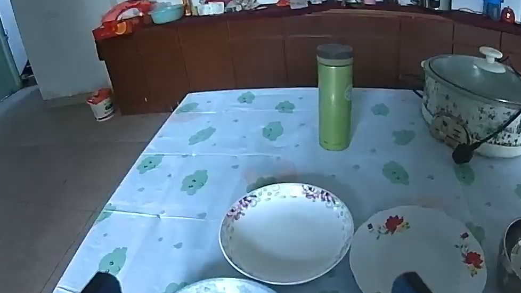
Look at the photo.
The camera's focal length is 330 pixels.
**Check whether the green flask measures more than 4 centimeters from side to side.
A: No B: Yes**
B

**Which sits further from the lens, the green flask or the desk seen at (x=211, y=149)?
A: the desk B: the green flask**
A

